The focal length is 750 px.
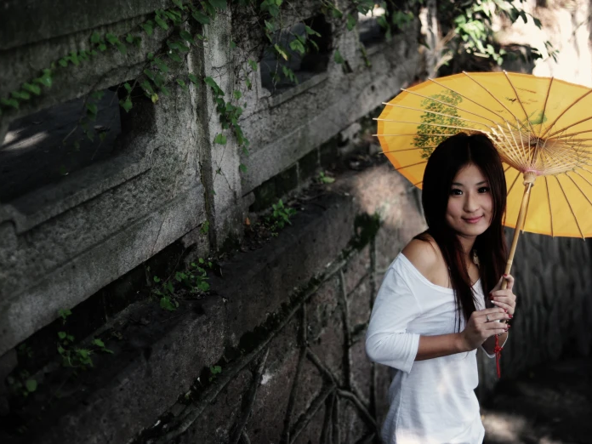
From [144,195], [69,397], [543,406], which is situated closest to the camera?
[69,397]

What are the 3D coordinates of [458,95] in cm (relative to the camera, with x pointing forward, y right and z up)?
(260, 56, 44)

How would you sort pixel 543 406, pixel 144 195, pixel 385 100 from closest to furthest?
pixel 144 195 → pixel 385 100 → pixel 543 406

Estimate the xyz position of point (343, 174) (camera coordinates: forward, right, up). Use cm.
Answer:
(413, 26, 26)

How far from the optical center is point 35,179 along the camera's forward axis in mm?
2905

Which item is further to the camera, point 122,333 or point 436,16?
point 436,16

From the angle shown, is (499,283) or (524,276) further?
(524,276)

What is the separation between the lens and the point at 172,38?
2.65 m

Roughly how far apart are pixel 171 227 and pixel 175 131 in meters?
0.35

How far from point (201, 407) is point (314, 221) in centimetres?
113

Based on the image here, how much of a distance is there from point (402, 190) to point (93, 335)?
8.04 feet

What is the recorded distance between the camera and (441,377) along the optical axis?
8.22 ft

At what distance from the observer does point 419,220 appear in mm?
4723

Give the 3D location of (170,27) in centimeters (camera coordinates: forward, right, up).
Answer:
(266, -44, 69)

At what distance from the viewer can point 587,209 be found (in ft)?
8.41

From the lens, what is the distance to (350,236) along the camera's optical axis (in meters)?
3.88

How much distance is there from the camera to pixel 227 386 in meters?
2.84

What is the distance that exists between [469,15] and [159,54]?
2.95 metres

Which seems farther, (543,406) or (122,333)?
(543,406)

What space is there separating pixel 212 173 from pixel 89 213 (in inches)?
28.5

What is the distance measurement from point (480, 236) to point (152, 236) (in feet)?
3.77

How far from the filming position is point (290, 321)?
3.29 m

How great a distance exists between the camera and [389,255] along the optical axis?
4.37m
